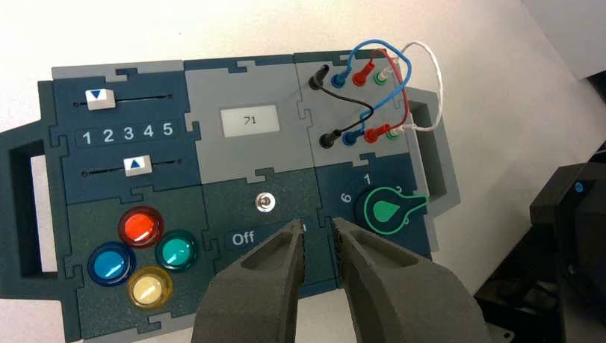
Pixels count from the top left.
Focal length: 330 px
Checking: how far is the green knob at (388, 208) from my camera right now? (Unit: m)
I'd estimate 0.283 m.
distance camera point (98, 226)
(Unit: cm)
That's 24.1 cm.
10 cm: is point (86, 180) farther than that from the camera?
yes
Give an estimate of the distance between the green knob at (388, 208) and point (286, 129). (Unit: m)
Straight line: 0.114 m.
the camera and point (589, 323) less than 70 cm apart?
yes
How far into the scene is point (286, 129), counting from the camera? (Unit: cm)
Roughly 29.2 cm from the viewpoint.
